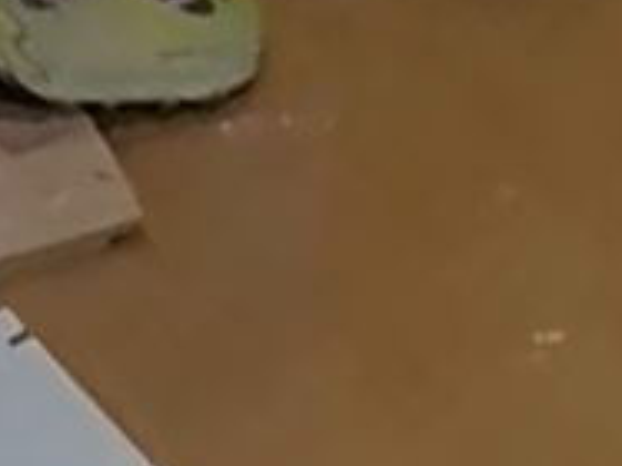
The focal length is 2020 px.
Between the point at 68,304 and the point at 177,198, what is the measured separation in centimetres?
6.4

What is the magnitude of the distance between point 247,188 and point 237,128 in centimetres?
3.7

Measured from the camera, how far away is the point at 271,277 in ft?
2.627

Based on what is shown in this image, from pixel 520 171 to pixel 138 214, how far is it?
16.0 cm

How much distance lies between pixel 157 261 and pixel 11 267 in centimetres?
5.9

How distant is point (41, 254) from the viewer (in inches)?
31.20

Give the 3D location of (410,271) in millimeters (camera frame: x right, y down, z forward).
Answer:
(40, 15, 805)

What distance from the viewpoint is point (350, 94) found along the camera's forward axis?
84.5 cm

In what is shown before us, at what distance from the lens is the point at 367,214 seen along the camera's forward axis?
0.812 metres

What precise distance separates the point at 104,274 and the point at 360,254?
10.2 centimetres

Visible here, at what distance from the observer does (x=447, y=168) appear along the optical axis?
82.6 centimetres

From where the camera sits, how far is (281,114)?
849 mm

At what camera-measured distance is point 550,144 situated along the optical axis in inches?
33.46

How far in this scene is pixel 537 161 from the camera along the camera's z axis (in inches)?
33.08

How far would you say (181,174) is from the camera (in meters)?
0.822

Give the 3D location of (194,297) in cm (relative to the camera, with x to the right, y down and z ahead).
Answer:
(-4.6, 2.6, 79.7)

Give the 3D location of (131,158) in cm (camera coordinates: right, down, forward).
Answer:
(-7.3, -3.1, 82.1)

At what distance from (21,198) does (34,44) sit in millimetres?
75
